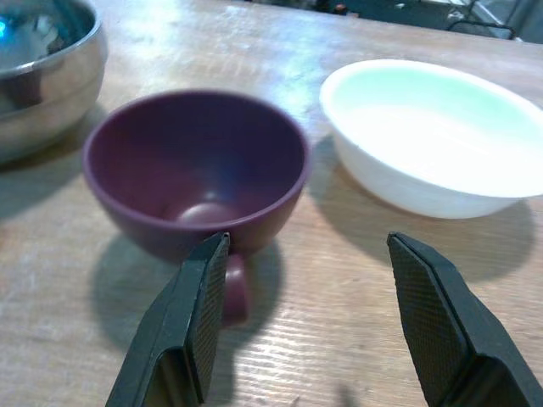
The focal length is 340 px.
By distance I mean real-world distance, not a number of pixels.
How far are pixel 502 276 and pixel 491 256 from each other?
13 millimetres

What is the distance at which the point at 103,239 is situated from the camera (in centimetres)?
17.5

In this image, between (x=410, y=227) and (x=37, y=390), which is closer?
(x=37, y=390)

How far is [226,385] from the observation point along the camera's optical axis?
5.28 inches

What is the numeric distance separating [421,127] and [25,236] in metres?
0.259

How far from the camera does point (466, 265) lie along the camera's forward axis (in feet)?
0.602

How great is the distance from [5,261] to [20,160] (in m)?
0.074

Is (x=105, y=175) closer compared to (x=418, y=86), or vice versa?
(x=105, y=175)

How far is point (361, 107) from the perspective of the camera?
24.6cm

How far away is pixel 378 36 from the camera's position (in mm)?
408

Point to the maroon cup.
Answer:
[197,165]

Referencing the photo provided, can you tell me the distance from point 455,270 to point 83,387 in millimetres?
134

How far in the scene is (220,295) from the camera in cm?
9.2

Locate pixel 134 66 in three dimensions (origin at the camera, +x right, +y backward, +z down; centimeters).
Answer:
(-12.2, -30.4, -11.8)

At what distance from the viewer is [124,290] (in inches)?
6.15

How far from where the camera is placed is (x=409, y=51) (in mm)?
383

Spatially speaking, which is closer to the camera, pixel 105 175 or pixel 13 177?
pixel 105 175

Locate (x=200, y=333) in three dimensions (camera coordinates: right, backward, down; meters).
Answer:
(-0.015, -0.072, 0.028)
